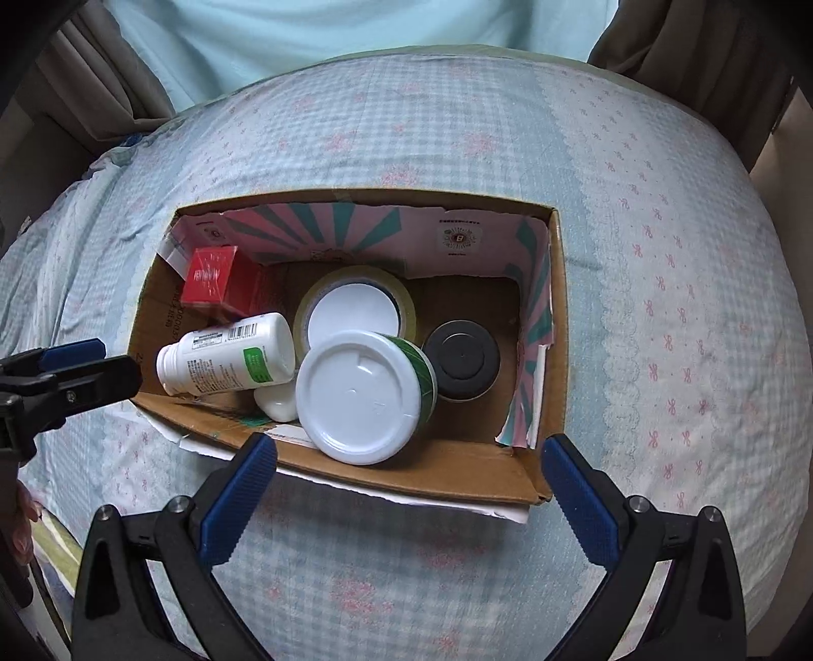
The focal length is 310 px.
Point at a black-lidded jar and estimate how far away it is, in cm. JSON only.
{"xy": [461, 358], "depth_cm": 19.5}
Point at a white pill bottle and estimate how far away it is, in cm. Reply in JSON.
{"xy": [228, 358], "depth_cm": 17.6}
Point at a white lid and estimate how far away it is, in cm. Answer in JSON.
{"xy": [364, 394], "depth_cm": 14.9}
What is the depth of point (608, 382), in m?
0.224
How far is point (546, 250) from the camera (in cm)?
16.6
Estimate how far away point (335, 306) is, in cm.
22.3
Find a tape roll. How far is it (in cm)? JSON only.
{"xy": [355, 304], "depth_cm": 22.1}
